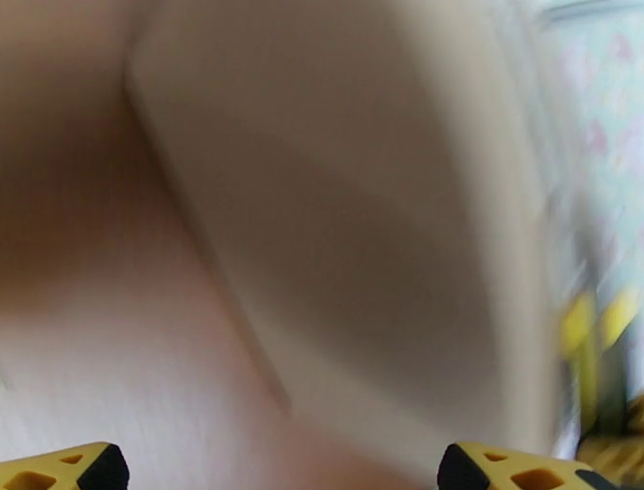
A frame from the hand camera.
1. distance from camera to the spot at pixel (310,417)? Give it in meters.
Maybe 0.251 m.
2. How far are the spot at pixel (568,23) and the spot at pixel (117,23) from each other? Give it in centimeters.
About 75.1 cm, straight-line.
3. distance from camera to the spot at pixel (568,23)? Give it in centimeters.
It's 54.2 cm away.
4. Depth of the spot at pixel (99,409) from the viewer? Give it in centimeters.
Estimated at 16.9 cm.
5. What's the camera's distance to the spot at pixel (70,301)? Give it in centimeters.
Approximately 16.4 cm.
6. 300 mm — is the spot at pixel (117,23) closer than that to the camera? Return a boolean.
true
